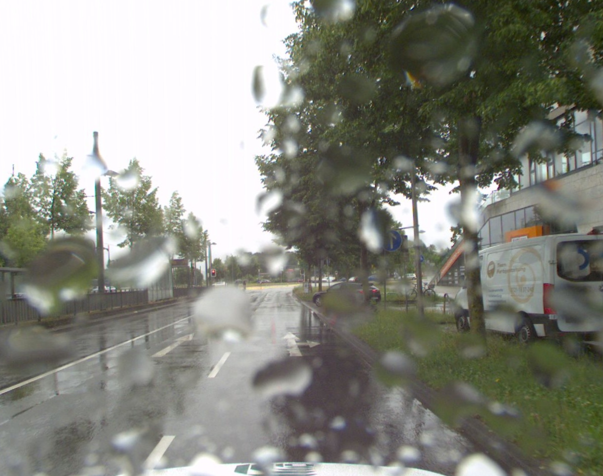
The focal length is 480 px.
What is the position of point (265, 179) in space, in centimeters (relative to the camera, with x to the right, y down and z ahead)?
(-147, -220, 1885)

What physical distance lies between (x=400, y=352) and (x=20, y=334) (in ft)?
37.5

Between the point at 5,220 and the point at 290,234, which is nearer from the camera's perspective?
the point at 290,234

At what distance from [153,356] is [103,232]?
47.6 feet

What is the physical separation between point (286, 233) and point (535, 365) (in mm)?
33525

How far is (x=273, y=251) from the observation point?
216 feet

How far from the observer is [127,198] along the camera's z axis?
26.9m

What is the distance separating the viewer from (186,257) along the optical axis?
1872 inches

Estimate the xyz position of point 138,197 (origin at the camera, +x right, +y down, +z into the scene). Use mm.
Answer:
(-9509, -2253, 27614)

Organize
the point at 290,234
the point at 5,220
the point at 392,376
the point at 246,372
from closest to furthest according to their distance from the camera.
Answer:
the point at 392,376 → the point at 246,372 → the point at 290,234 → the point at 5,220

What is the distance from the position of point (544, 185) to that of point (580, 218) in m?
3.96

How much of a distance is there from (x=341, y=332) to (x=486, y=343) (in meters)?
6.44

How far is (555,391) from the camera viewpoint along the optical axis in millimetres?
4843

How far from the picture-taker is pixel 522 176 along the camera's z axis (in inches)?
414

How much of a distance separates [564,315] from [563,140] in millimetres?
3543

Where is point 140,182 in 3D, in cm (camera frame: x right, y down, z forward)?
(-950, -313, 2798)

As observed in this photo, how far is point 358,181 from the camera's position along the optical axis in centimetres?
1588

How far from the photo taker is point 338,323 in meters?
16.4

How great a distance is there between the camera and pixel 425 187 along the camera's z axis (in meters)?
17.4

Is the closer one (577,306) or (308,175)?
(577,306)

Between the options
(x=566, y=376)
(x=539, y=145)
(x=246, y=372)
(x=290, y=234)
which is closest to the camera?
(x=566, y=376)

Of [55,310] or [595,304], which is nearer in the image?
[595,304]

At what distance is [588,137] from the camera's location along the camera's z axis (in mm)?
7630
